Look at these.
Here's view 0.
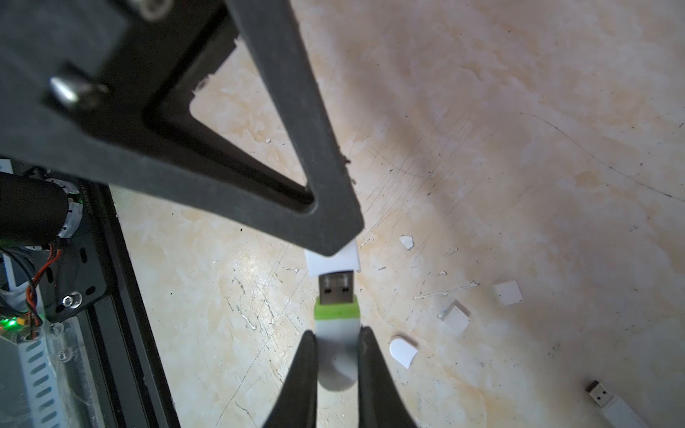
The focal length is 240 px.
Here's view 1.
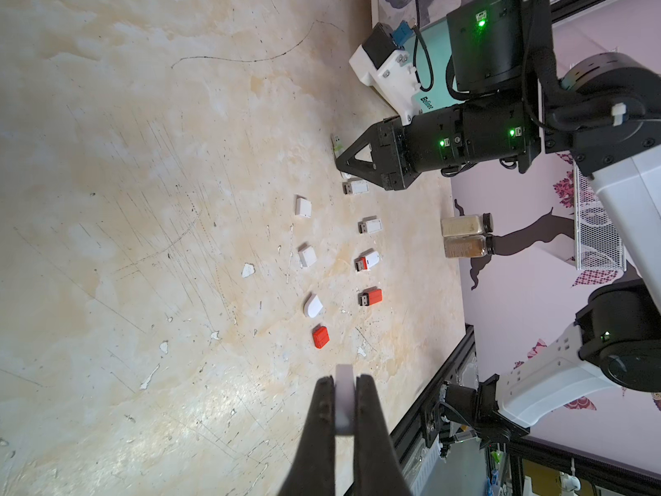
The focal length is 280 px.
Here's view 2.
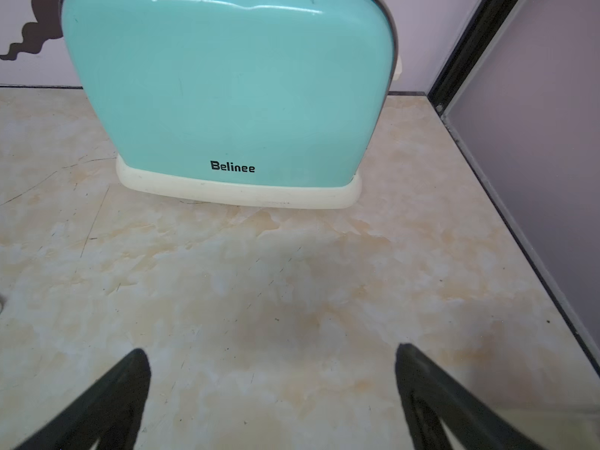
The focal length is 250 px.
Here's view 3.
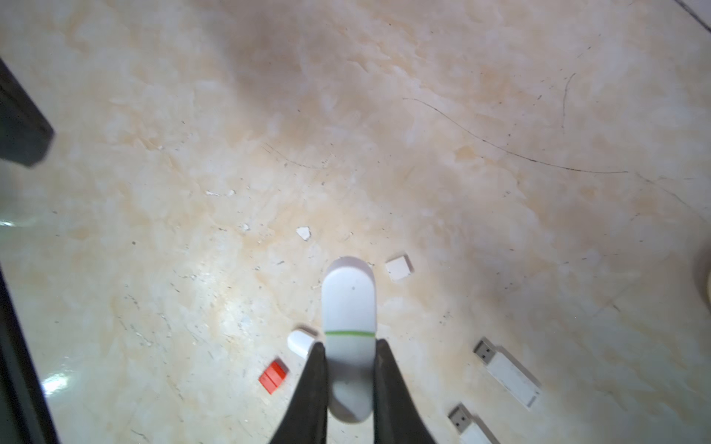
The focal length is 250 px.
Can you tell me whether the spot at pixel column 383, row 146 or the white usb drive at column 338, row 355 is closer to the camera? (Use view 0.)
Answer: The white usb drive at column 338, row 355 is closest.
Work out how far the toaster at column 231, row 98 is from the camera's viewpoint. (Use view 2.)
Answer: About 190 millimetres from the camera.
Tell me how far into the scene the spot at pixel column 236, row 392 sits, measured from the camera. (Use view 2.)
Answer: Roughly 202 millimetres from the viewpoint.
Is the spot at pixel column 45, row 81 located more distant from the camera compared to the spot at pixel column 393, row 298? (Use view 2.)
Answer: yes
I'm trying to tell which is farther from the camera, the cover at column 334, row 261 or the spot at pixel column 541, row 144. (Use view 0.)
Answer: The farther one is the spot at pixel column 541, row 144.
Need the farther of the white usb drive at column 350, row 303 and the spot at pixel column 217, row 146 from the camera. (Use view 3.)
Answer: the spot at pixel column 217, row 146
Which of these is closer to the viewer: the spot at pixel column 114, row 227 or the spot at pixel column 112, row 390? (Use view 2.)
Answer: The nearer one is the spot at pixel column 112, row 390.
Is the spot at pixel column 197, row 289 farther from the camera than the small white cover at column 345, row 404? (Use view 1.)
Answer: yes
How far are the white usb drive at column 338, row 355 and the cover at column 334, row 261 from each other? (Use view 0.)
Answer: Approximately 38 millimetres.
